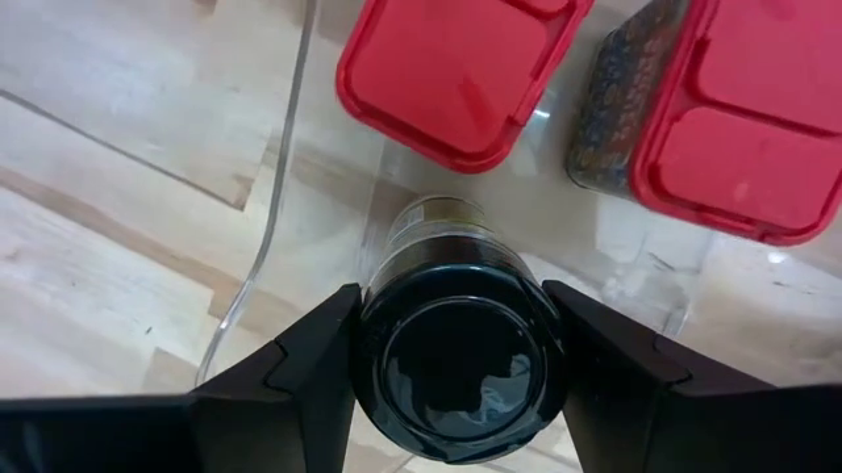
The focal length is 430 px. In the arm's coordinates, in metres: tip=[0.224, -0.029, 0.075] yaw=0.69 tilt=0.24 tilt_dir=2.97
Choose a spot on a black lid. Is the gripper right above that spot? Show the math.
Black lid: at (457, 363)
Where the gripper would land: (459, 308)
Offset right in the picture ~ 0.001 m
Offset up in the picture ~ -0.002 m
Picture right, in the arm's axes = (cos(yaw), sin(yaw)) = (cos(0.69), sin(0.69)) = (0.771, 0.637)
Picture up, in the arm's axes = (-sin(yaw), cos(yaw)) = (-0.637, 0.771)
Move = offset right * picture right + offset up * picture up = 0.001 * (0.771, 0.637) + (-0.002) * (-0.637, 0.771) = (0.002, -0.001) m
Target = tip + move = (0.224, -0.029) + (0.002, -0.001) = (0.226, -0.030) m
Length of the move = sqrt(0.002**2 + (-0.001)**2) = 0.002 m
Lined up (within 0.02 m)? 0.002 < 0.02, so yes
